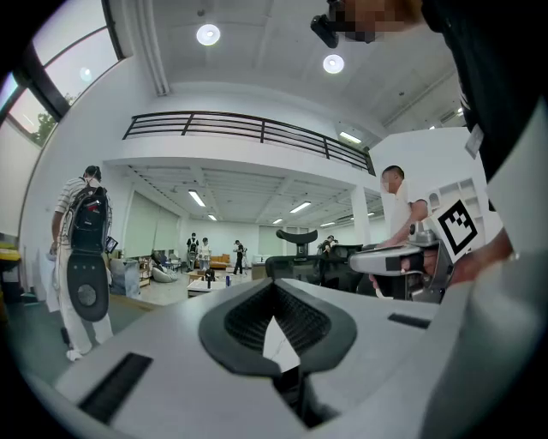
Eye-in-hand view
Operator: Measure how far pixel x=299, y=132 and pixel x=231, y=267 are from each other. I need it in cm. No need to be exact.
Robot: around 582 centimetres
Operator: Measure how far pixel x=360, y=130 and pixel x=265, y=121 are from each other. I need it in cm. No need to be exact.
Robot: around 335 centimetres
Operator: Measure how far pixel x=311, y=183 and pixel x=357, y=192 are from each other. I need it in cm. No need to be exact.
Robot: around 111 centimetres
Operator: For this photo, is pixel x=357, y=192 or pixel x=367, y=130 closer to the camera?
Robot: pixel x=357, y=192
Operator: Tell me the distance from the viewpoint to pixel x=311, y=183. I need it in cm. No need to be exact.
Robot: around 310 centimetres
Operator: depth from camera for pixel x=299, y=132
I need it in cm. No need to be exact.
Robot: around 265 centimetres
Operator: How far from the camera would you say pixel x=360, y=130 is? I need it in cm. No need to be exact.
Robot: around 339 centimetres
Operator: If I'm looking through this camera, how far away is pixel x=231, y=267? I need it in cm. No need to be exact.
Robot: around 567 centimetres
